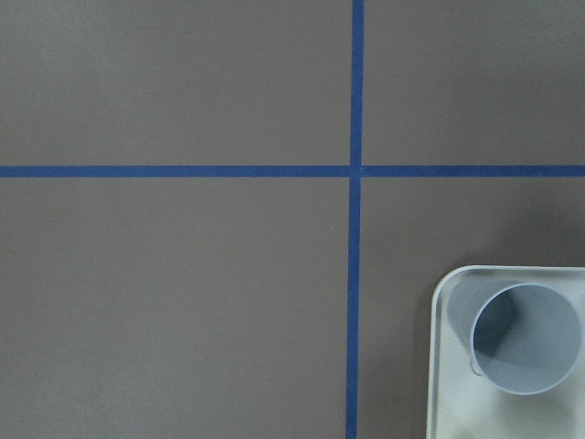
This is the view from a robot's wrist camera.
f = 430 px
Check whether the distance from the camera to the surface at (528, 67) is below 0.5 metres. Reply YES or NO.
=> YES
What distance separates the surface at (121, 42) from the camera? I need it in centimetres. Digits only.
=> 36.8
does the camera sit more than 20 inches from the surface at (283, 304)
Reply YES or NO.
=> NO
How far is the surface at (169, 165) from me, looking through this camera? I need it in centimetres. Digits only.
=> 37.1
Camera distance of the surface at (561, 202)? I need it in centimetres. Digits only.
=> 37.8
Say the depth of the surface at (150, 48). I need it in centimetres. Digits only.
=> 36.8
